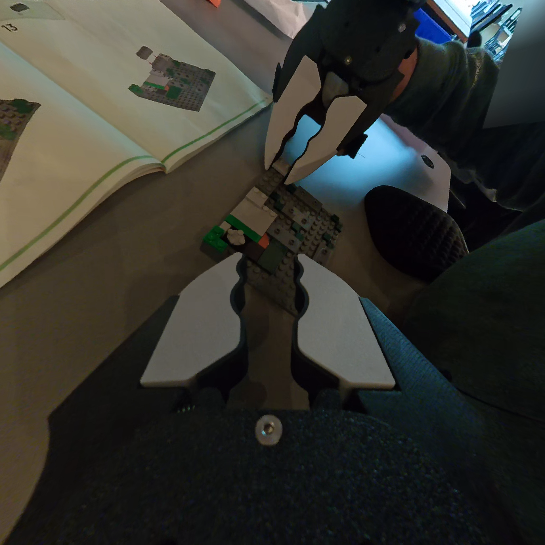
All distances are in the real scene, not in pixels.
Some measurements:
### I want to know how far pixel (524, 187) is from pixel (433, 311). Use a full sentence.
A straight line from pixel (524, 187) to pixel (433, 311) would be 23.7 cm long.

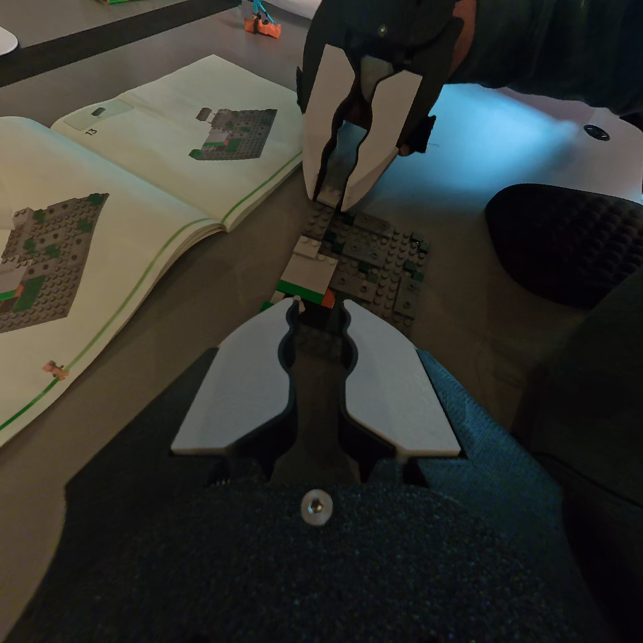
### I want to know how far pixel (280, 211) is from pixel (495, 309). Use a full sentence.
A straight line from pixel (280, 211) to pixel (495, 309) would be 18.6 cm long.

